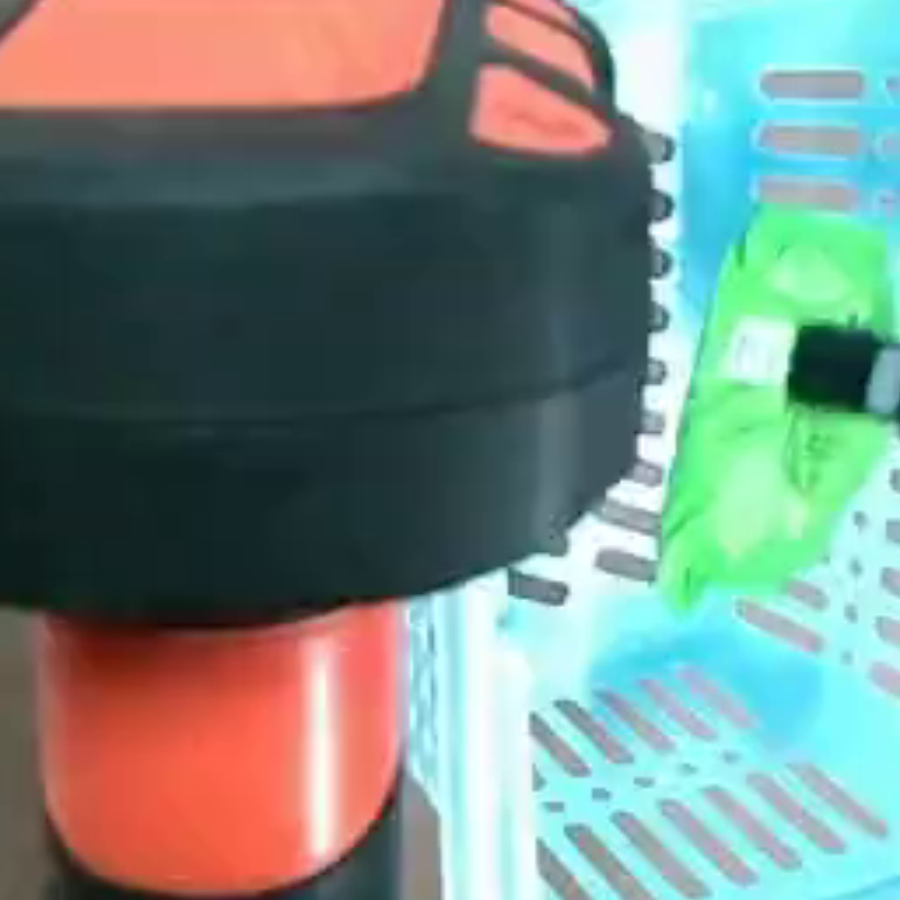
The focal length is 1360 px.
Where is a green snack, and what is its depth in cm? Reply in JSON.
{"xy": [765, 478], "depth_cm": 42.2}
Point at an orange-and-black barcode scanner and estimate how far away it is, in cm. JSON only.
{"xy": [197, 320], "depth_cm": 7.7}
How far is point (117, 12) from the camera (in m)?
0.109
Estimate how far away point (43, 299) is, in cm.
7.6
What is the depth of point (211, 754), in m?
0.101
